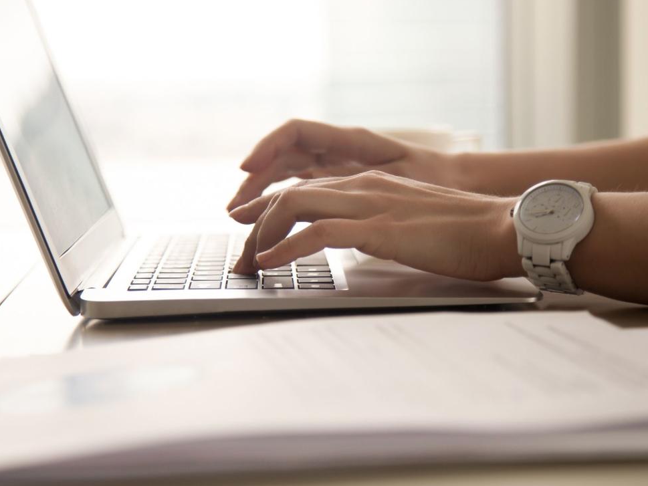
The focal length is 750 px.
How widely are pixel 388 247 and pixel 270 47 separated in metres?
1.90

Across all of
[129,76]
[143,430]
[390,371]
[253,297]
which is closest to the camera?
[143,430]

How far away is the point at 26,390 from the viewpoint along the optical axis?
289 mm

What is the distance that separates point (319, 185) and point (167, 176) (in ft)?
6.34

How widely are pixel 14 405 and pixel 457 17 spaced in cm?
229

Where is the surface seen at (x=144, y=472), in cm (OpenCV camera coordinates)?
(-6, 7, 25)

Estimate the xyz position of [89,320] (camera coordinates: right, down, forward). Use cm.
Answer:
(-15, 5, 50)

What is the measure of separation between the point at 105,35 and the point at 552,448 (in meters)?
2.21

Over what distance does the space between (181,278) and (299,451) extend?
0.30m

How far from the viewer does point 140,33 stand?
7.35 feet

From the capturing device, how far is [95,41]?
2224mm

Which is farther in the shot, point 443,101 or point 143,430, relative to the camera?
point 443,101

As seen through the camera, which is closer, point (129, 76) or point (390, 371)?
point (390, 371)

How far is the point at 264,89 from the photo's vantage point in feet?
7.68

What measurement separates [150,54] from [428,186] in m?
1.89

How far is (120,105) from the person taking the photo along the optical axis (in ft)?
7.59

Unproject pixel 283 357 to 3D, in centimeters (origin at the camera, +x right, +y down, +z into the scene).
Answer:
(-2, 5, 31)

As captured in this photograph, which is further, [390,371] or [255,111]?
[255,111]

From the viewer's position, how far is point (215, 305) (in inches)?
18.5

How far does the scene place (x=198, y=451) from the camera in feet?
0.80

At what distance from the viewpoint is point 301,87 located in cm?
234

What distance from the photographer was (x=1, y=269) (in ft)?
2.43

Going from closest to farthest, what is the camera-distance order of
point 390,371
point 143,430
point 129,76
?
point 143,430
point 390,371
point 129,76
